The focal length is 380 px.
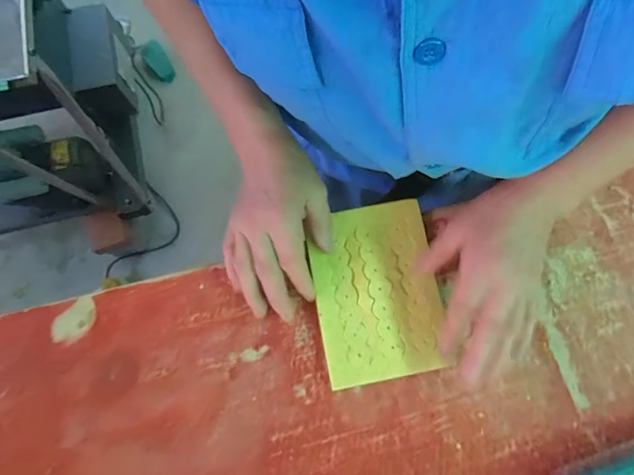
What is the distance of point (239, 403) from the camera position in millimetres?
344

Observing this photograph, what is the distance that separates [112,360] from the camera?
1.153 feet

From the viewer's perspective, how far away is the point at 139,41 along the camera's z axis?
1360 mm

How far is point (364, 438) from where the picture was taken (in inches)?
13.26

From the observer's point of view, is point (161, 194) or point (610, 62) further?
point (161, 194)

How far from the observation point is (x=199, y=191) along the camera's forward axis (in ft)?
4.89

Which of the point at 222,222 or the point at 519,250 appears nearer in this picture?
the point at 519,250

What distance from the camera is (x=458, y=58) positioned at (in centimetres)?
20.3

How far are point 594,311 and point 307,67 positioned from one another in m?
0.35

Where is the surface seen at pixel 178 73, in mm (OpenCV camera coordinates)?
(-520, -618, 1468)

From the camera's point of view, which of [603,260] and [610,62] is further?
[603,260]

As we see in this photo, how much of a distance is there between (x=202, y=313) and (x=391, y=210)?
0.20 meters

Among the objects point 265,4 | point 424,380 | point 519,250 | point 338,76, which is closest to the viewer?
point 265,4

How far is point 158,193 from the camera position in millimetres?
1303

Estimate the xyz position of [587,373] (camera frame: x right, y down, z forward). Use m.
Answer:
(0.250, 0.127, 0.349)

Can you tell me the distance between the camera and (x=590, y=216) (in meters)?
0.38

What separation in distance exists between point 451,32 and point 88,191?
1057 millimetres

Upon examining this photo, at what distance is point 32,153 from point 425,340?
3.489 feet

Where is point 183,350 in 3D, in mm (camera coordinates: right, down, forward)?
(-121, 103, 354)

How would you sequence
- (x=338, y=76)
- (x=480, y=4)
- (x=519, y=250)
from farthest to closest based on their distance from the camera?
(x=519, y=250) > (x=338, y=76) > (x=480, y=4)

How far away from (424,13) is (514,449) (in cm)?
35.3

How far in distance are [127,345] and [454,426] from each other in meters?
0.30

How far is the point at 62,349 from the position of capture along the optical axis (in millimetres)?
352
